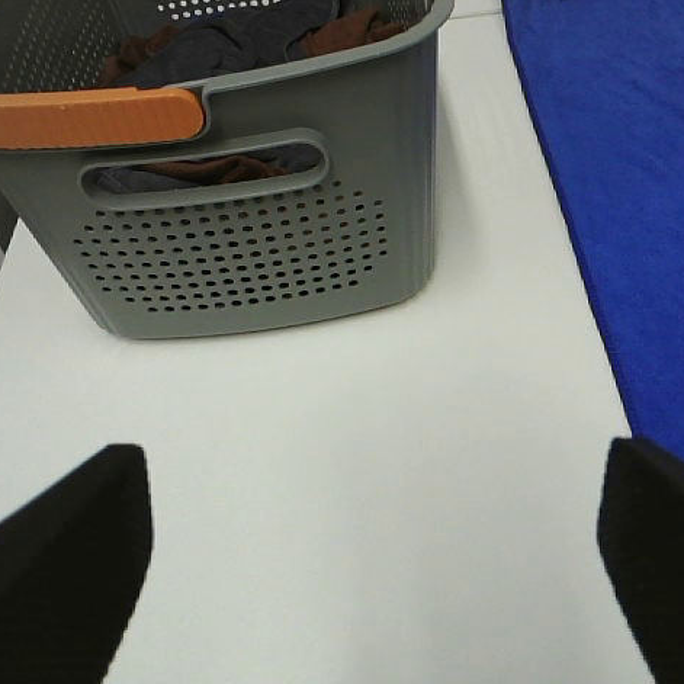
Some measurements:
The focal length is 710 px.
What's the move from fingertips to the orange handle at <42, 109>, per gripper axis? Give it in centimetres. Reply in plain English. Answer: The move that takes the tool tip to the orange handle at <42, 109>, in its own frame, is 13.8 cm to the left, 4.0 cm up and 22.0 cm forward.
